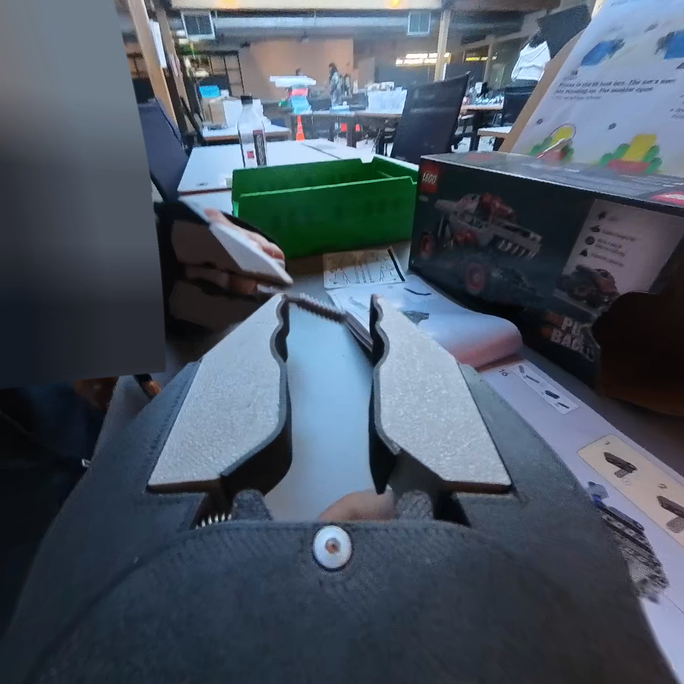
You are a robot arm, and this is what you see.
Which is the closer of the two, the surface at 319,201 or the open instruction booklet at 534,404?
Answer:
Going with the open instruction booklet at 534,404.
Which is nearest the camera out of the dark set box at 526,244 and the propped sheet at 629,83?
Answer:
The closer one is the dark set box.
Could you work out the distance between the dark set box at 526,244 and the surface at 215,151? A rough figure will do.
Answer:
Around 67 inches, point to point.
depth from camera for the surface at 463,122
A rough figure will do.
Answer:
The surface at 463,122 sits about 160 inches away.
